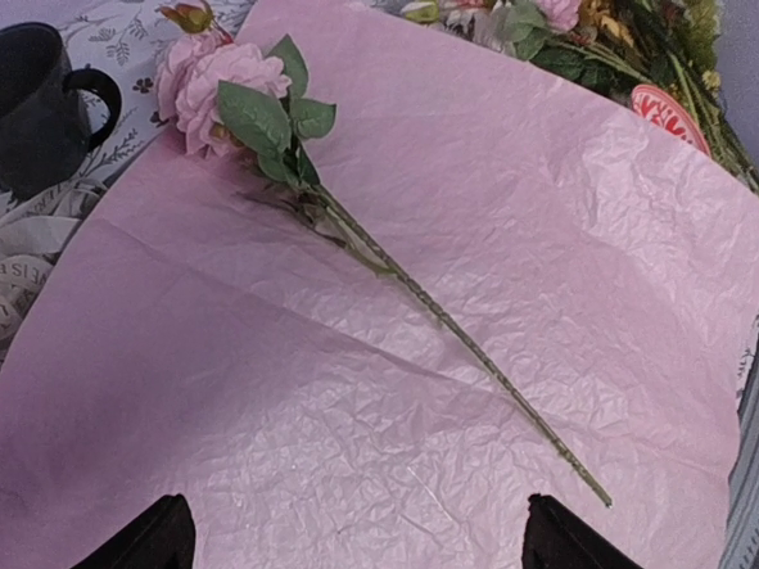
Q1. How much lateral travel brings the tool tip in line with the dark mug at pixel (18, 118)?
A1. Roughly 178 millimeters left for the dark mug at pixel (18, 118).

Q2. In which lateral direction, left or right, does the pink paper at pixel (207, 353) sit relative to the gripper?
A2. It's left for the pink paper at pixel (207, 353).

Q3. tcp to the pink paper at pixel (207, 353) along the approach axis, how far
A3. Looks like 123 millimeters.

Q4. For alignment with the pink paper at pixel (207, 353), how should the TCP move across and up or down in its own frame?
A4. The sideways and vertical offset from the gripper's axis to the pink paper at pixel (207, 353) is 78 millimeters left and 31 millimeters down.

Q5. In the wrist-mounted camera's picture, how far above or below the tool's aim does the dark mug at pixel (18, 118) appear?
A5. Shift 101 millimeters up to line up.

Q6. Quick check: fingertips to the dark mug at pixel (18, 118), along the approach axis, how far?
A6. Something like 132 millimeters.

